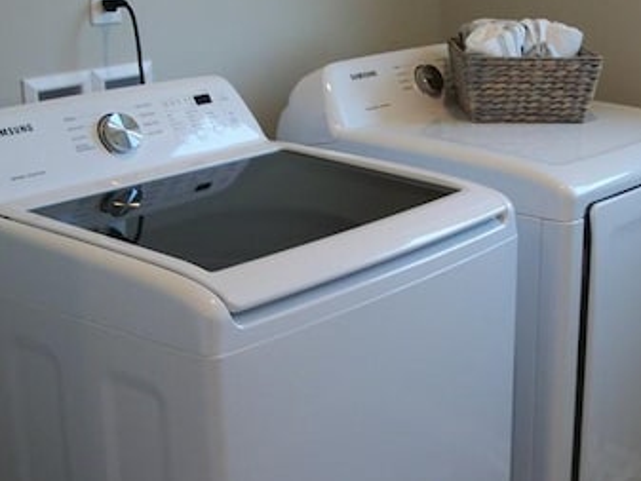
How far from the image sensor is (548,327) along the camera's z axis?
6.62ft

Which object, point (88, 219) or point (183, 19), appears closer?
point (88, 219)

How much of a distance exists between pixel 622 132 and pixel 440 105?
39cm

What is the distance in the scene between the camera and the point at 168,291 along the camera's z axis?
144cm

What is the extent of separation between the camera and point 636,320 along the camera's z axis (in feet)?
7.22

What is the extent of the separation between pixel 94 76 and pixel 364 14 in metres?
0.76

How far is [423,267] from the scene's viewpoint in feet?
5.50

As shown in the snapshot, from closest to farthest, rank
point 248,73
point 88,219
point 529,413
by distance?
1. point 88,219
2. point 529,413
3. point 248,73

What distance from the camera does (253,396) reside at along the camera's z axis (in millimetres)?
1460

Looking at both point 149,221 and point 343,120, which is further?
point 343,120

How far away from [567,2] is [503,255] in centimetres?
106

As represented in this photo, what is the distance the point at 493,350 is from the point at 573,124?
2.18 ft

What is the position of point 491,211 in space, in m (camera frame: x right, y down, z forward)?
(0.26, -0.04, 1.80)

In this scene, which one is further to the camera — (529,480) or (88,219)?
(529,480)

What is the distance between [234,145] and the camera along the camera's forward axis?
2127mm

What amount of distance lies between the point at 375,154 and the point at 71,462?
857mm

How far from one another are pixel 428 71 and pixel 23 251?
112 cm

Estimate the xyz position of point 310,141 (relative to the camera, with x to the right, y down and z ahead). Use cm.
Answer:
(-2, -19, 232)

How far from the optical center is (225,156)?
209 cm

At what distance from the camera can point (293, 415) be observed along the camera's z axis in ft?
4.97

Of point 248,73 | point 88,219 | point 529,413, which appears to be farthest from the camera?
point 248,73

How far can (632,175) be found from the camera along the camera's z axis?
2066 millimetres

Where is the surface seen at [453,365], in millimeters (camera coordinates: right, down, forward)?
(196, 185, 1769)
